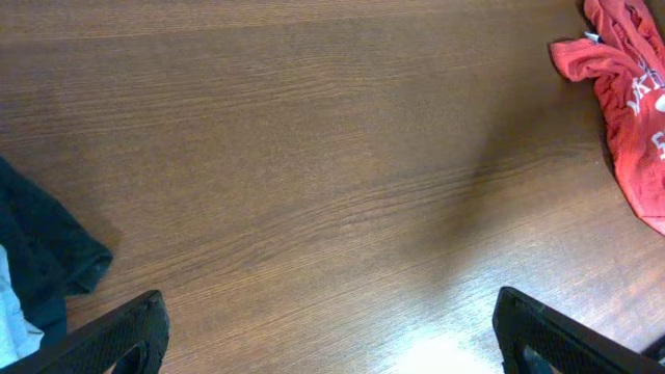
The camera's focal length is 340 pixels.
Prompt: whats the distance gripper tips -> the dark garment at x=58, y=259
Report lengths in cm.
Response: 29.2 cm

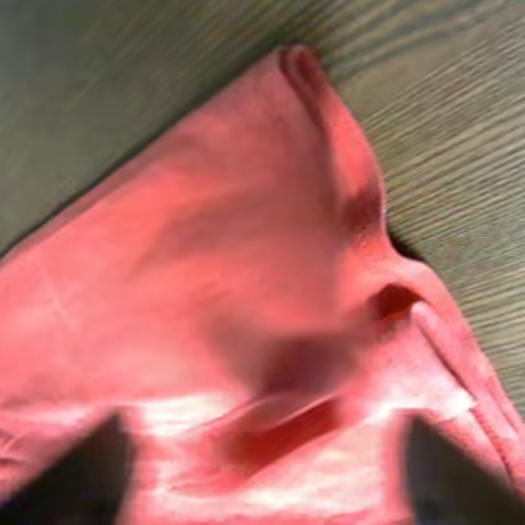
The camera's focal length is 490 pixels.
Prompt: whats the distance gripper tips -> the cloth at x=213, y=308
Report lengths in cm.
Response: 12.0 cm

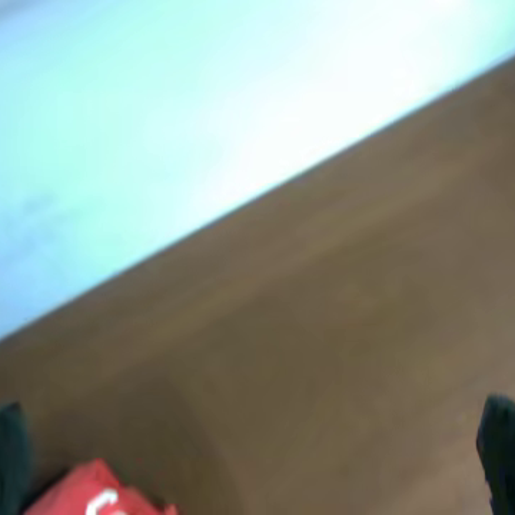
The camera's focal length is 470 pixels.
Prompt: whats the distance gripper tips -> the cloth at x=89, y=494
Report lengths in cm.
Response: 37.0 cm

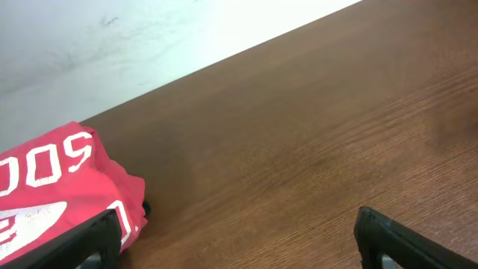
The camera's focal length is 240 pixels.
Prompt: whats the distance gripper tips -> the T-shirt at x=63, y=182
Report lengths in cm.
Response: 22.7 cm

